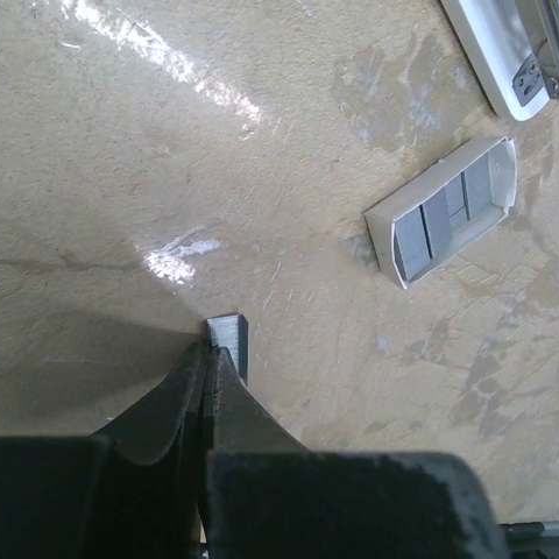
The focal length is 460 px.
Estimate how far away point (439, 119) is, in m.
0.16
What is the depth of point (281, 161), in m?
0.14
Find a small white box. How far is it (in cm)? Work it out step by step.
Pixel: (420, 189)
Edges: (377, 256), (515, 160)
Size in pixels = √((515 - 377)² + (256 - 160)²) = 168 px
Real size ≈ 6.2 cm
Distance = focal length × real size / size in pixels = 460 × 6.2 / 168 = 17.0 cm
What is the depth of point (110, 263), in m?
0.13
